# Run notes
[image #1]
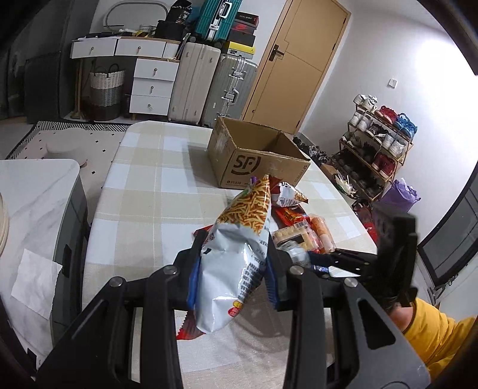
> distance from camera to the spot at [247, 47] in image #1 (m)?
1.32 m
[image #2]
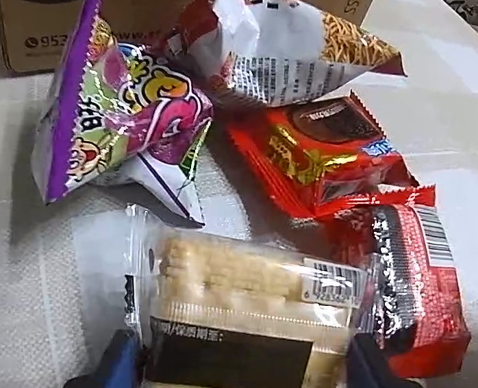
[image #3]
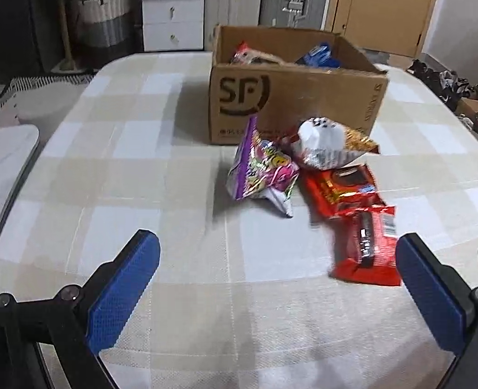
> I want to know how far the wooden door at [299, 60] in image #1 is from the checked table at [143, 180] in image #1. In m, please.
2.35 m
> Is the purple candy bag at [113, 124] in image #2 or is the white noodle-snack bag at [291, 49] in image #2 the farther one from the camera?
the white noodle-snack bag
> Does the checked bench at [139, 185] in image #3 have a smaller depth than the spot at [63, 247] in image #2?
no
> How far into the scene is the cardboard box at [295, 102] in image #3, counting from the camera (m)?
0.30 m
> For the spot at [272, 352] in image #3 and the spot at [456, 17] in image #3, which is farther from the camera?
the spot at [456, 17] in image #3
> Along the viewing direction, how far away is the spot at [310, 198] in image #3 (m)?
0.30 m
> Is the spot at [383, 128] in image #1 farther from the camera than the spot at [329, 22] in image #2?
yes
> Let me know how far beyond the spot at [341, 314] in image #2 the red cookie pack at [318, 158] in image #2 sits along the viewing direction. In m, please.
0.05 m
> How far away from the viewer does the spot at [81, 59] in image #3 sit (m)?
1.50 m
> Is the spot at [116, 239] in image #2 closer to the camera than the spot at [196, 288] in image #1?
no
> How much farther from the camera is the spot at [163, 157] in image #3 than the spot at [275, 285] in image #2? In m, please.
0.22 m
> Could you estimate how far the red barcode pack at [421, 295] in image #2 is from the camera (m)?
0.14 m
